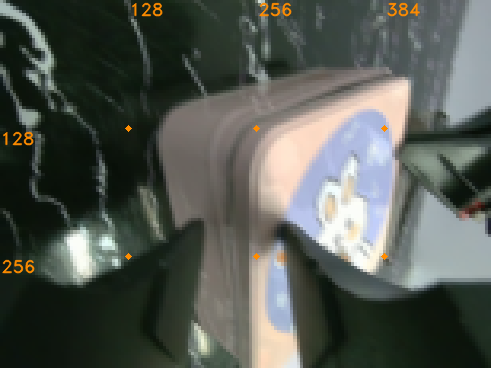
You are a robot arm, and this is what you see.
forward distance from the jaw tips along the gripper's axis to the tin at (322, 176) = 28 mm
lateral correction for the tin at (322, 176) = right 43 mm
